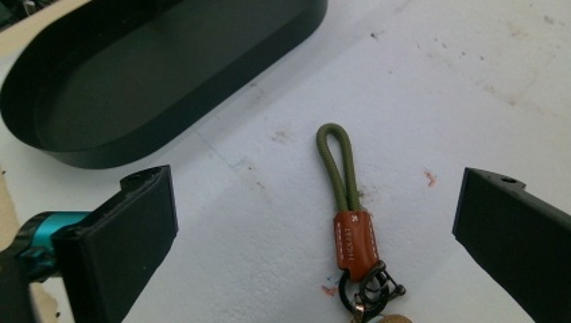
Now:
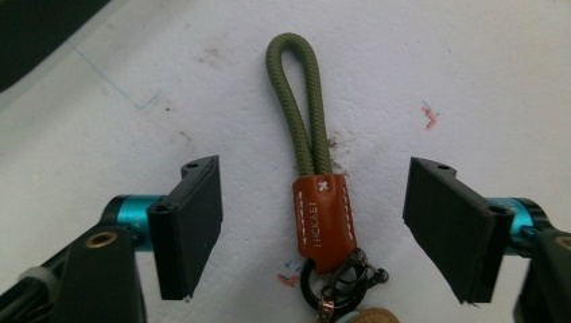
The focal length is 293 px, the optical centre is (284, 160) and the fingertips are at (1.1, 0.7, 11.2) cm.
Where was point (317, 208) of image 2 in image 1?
[350, 232]
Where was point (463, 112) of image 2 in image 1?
[455, 175]
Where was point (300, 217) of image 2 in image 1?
[339, 240]
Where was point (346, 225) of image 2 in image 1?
[372, 247]
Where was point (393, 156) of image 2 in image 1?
[405, 204]
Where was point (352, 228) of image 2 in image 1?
[376, 250]
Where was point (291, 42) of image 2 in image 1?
[332, 128]
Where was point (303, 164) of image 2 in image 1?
[341, 205]
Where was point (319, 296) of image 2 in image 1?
[352, 301]
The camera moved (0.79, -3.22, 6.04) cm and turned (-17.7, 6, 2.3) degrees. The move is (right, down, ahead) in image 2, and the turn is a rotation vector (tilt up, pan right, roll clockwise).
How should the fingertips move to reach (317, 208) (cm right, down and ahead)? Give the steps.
Match in image 1: (350, 232)
Lens distortion: small
Without the rotation = (350, 232) rotated by (17.7, -6, -2.3) degrees = (318, 138)
Shift in y = 138 - 208 = -70 px
Pixels from centre = 138 - 160 = -22 px
Depth = (focal length * move down - pixels from centre * move ahead) / shift = (293 * (-3.22) - (-22) * 6.04) / (-70) = (-943.46 - (-132.88)) / (-70) = -810.58 / (-70) = 11.6 cm
Right of the camera = (x - centre x) * depth / focal length = (317 - 284) * 11.6 / 293 = 1.3 cm
Down from the camera = (y - centre y) * depth / focal length = (208 - 160) * 11.6 / 293 = 1.9 cm
Offset = (right, down, depth) - fingertips = (1.3, 1.9, 11.6) - (1.1, 0.7, 11.2) = (0.2, 1.2, 0.4) cm
If I closed now, would that point be between the fingertips? maybe
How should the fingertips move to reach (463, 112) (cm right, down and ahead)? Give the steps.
Match in image 1: (455, 175)
Lens distortion: small
Without the rotation = (455, 175) rotated by (17.7, -6, -2.3) degrees = (420, 78)
Shift in x = 420 - 463 = -43 px
Pixels from centre = 420 - 284 = 136 px
Depth = (focal length * move right - pixels from centre * move ahead) / shift = (293 * 0.79 - 136 * 6.04) / (-43) = (231.47 - 821.44) / (-43) = -589.97 / (-43) = 13.7 cm
Right of the camera = (x - centre x) * depth / focal length = (463 - 284) * 13.7 / 293 = 8.4 cm
Down from the camera = (y - centre y) * depth / focal length = (112 - 160) * 13.7 / 293 = -2.2 cm
Offset = (right, down, depth) - fingertips = (8.4, -2.2, 13.7) - (1.1, 0.7, 11.2) = (7.3, -2.9, 2.5) cm
If I closed now, would that point be between the fingertips? no
